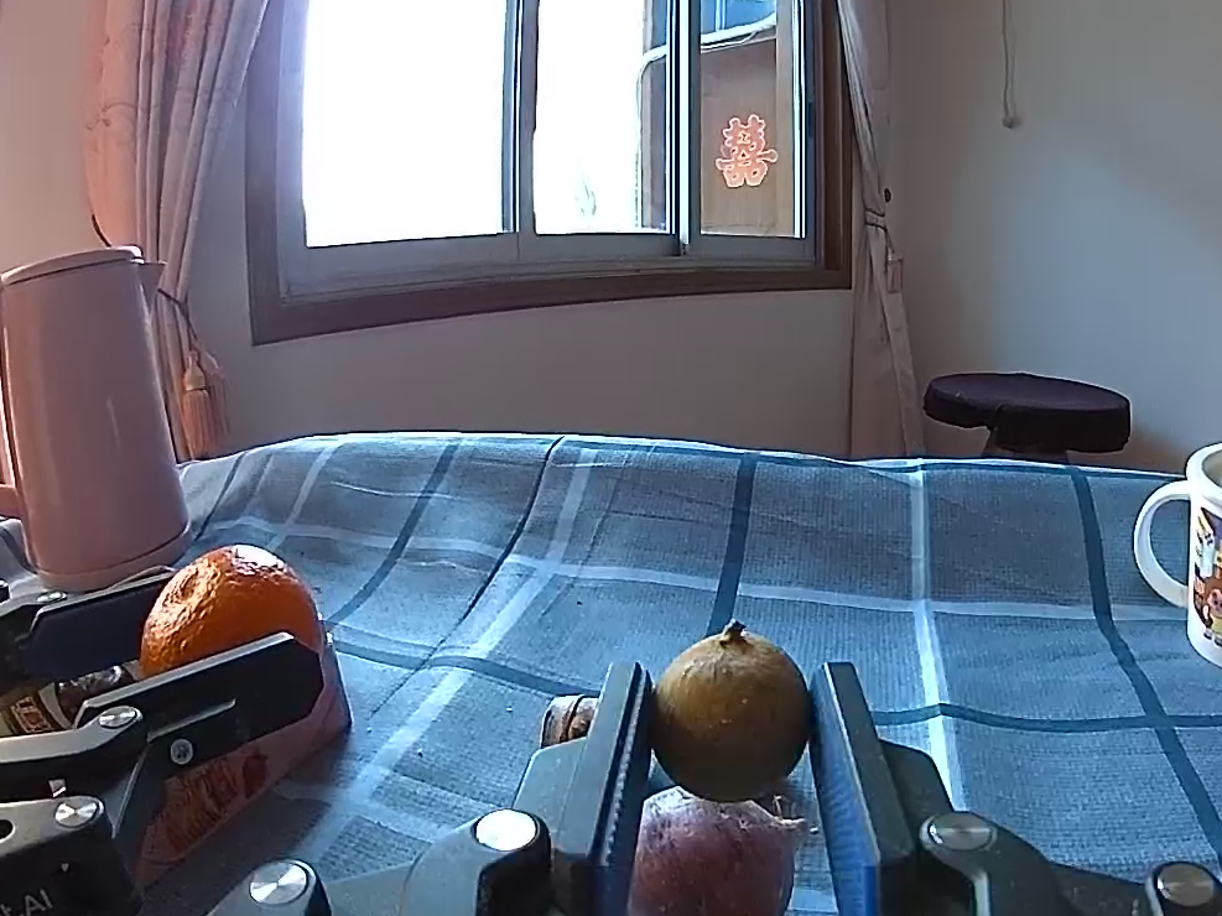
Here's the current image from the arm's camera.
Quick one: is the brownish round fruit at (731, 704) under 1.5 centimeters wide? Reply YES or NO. NO.
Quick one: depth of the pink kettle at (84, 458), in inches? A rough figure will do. 15 inches.
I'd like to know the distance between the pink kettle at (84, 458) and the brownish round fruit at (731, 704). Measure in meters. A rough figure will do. 0.52 meters.
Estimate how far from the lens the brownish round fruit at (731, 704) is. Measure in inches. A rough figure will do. 4 inches.
